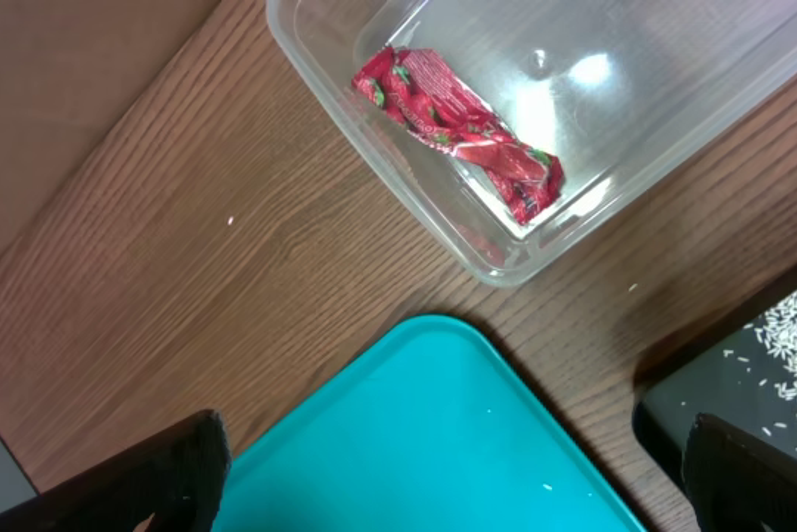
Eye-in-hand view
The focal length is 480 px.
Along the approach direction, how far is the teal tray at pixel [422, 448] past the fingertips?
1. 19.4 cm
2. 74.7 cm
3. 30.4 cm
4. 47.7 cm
1
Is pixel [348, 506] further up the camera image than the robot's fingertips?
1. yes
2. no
2
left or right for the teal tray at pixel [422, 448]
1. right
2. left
2
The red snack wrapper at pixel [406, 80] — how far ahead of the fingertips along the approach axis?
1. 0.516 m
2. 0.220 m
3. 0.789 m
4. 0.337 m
2
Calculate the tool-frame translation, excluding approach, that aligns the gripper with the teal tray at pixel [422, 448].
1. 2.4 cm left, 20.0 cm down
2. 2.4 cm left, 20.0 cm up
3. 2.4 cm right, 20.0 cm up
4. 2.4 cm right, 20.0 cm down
1
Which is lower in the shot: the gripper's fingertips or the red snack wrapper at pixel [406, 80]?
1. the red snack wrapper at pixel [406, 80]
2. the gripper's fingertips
2
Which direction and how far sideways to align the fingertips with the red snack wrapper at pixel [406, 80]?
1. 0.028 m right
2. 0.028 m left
2
